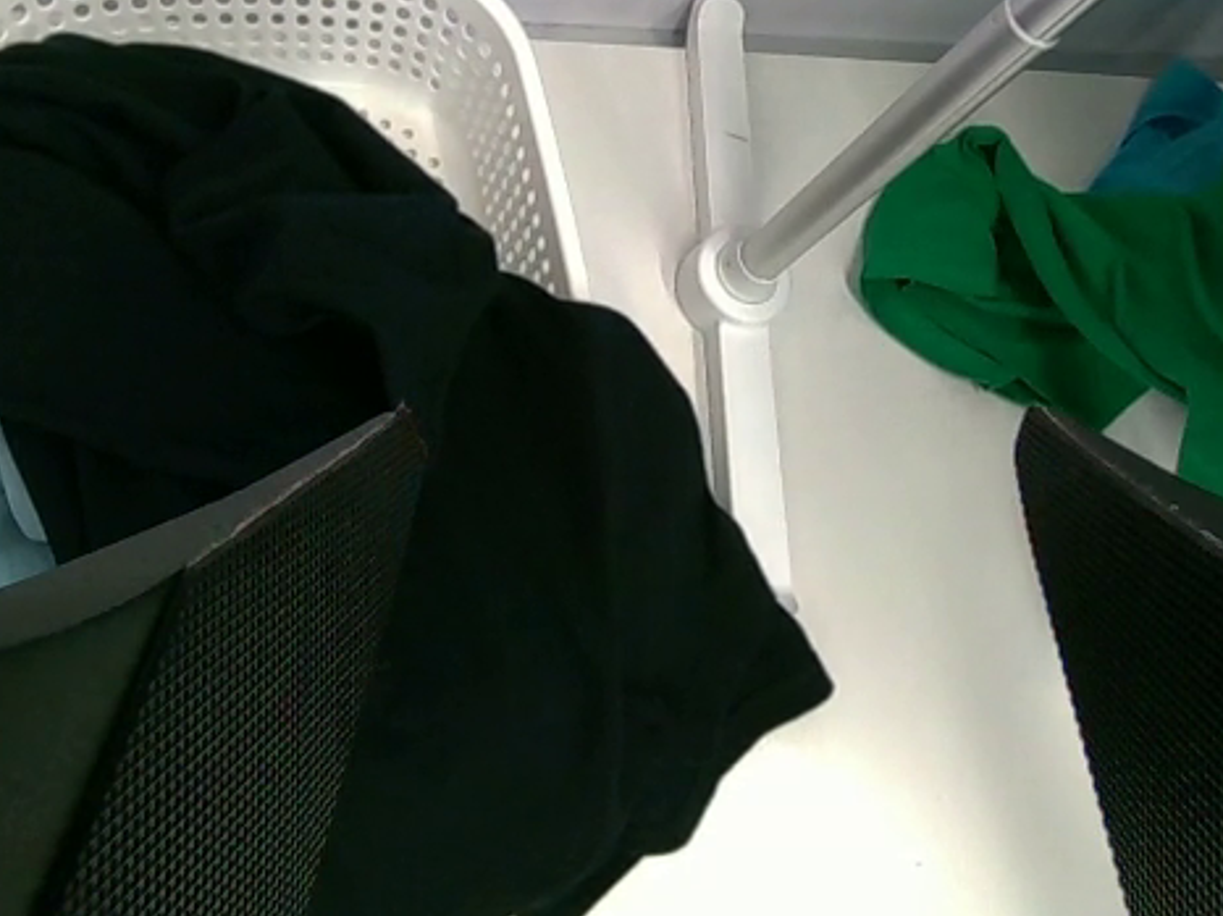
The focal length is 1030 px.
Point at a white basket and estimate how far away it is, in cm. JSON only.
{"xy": [271, 1], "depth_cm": 48.6}
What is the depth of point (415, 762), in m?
0.33
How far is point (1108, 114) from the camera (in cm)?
73.9
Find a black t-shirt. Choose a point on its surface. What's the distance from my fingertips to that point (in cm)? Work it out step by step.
Where the fingertips would meet: pixel (712, 432), depth ≈ 14.9 cm
Black t-shirt: pixel (192, 276), depth ≈ 33.1 cm
Ahead = object depth − fingertip depth = 33.1 − 14.9 = 18.2 cm
Right of the fingertips ≈ -17.1 cm
Down from the fingertips ≈ -2.8 cm
Total distance = √(ahead² + right² + down²) = √(18.2² + (-17.1)² + (-2.8)²) = 25.1 cm
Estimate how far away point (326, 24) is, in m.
0.50
